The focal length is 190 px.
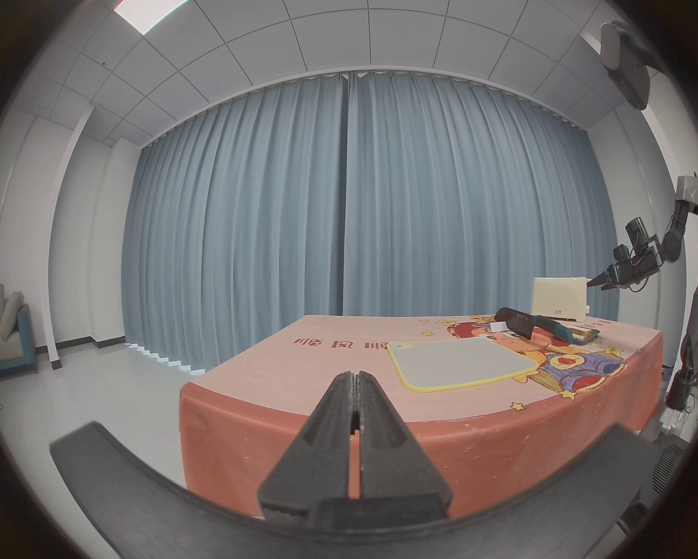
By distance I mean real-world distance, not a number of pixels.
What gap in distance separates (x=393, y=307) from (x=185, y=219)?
1919 millimetres

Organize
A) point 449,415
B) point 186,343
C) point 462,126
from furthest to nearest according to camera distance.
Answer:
1. point 186,343
2. point 462,126
3. point 449,415

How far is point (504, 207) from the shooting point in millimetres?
1147

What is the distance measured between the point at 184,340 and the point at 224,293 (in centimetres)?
69.8

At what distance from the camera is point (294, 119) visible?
127.0cm

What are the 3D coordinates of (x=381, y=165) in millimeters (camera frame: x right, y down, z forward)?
(236, -797, 1213)

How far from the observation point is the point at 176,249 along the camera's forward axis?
4.493 ft

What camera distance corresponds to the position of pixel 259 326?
1.30m

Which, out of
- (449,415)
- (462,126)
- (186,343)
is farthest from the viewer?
(186,343)

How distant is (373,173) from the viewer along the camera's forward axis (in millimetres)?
1220

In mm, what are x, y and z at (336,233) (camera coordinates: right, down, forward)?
(-76, -292, 1235)

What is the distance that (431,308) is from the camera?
1.19m

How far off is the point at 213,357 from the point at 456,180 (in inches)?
93.26

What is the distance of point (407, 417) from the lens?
0.578 ft

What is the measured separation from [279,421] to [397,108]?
1947mm

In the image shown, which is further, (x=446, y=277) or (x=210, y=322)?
(x=210, y=322)

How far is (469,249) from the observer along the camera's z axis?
1162 mm

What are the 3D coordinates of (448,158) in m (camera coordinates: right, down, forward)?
(0.750, -0.901, 1.188)

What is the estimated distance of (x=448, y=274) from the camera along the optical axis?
1.18m

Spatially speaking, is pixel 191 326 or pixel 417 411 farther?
pixel 191 326

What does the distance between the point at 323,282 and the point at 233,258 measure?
73.3 cm

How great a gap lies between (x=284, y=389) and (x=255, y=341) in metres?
1.26

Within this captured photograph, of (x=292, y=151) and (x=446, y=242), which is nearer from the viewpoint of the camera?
(x=446, y=242)
